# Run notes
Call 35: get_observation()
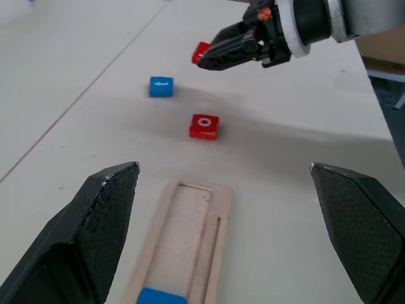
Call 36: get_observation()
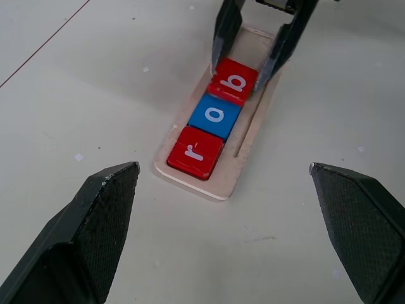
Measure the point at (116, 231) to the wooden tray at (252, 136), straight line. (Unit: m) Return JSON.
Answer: {"estimate_m": 0.135}
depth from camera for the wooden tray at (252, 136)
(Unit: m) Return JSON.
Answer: {"estimate_m": 0.190}
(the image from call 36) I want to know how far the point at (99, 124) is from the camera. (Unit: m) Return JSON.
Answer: {"estimate_m": 0.196}
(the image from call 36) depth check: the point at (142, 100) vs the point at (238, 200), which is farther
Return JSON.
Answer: {"estimate": "point at (142, 100)"}
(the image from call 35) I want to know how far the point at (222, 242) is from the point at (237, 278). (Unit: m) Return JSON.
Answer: {"estimate_m": 0.028}
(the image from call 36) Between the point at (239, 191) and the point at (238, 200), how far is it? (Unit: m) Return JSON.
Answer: {"estimate_m": 0.007}
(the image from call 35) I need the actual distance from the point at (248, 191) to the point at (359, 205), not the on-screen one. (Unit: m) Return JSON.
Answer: {"estimate_m": 0.164}
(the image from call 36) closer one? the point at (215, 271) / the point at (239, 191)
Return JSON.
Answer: {"estimate": "point at (215, 271)"}
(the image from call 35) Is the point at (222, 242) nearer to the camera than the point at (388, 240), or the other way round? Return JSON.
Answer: {"estimate": "point at (388, 240)"}
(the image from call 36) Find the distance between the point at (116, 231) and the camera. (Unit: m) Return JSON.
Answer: {"estimate_m": 0.078}
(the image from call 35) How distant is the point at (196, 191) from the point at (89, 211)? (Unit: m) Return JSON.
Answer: {"estimate_m": 0.166}
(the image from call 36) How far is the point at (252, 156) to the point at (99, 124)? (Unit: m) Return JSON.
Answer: {"estimate_m": 0.121}
